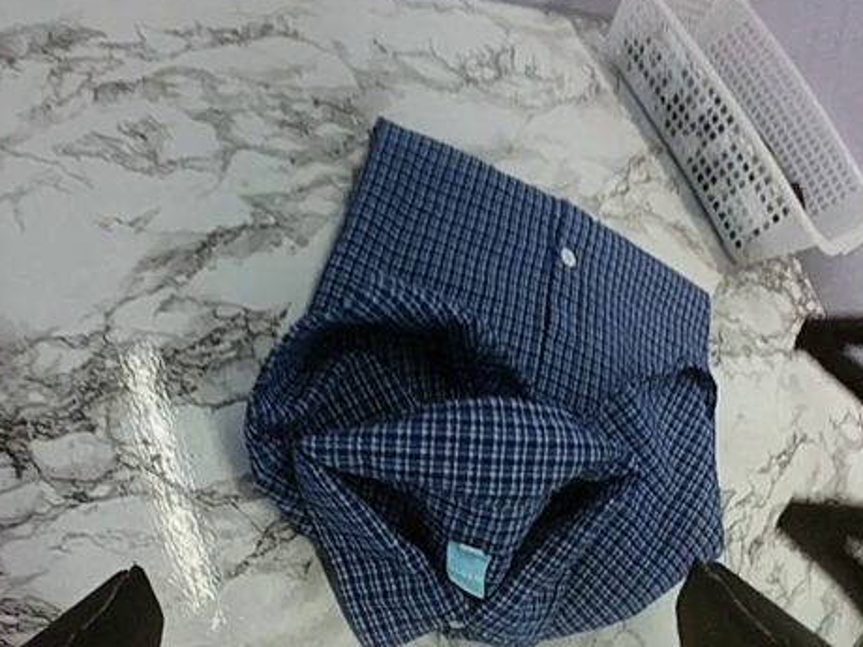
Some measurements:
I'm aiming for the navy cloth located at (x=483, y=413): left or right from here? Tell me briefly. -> Confirmed: right.
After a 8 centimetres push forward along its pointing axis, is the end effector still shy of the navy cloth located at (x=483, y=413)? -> Yes.
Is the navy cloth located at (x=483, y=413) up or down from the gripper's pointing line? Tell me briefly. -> It's down in the gripper's frame.
